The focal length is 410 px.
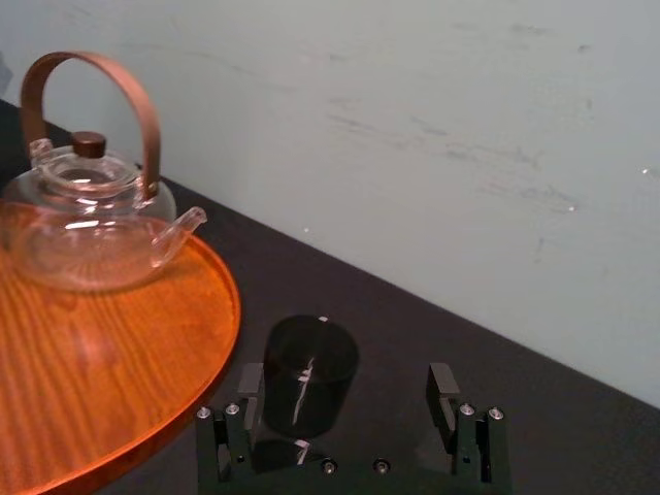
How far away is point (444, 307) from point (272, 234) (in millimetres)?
230

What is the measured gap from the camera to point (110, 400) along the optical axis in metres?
0.27

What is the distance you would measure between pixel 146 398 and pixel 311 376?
0.12 metres

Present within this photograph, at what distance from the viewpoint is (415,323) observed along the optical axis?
429 mm

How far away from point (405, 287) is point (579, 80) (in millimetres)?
269

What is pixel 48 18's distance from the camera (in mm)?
599

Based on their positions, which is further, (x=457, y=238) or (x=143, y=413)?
(x=457, y=238)

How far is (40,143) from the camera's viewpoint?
0.35 meters

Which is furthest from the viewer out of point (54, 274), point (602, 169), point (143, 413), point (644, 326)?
point (644, 326)

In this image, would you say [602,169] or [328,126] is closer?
[602,169]

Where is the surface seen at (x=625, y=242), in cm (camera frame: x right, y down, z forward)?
(27.3, -1.0, 37.5)

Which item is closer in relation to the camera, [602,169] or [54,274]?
[54,274]

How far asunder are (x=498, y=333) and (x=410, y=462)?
0.746 ft

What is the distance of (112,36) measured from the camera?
1.833 feet

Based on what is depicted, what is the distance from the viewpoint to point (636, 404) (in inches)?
15.63

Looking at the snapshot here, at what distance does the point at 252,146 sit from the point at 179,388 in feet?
1.08

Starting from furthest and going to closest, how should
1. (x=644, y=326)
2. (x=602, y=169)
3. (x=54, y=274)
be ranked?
(x=644, y=326), (x=602, y=169), (x=54, y=274)

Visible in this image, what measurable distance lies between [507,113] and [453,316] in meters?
0.22

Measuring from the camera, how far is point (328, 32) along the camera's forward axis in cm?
42.8

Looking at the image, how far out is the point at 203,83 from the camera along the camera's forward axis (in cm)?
52.0

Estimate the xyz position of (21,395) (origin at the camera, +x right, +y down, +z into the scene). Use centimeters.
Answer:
(-19.7, 9.0, 25.5)

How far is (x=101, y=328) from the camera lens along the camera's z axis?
1.041 ft

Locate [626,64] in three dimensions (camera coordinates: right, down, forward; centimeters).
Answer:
(24.2, -15.6, 33.1)
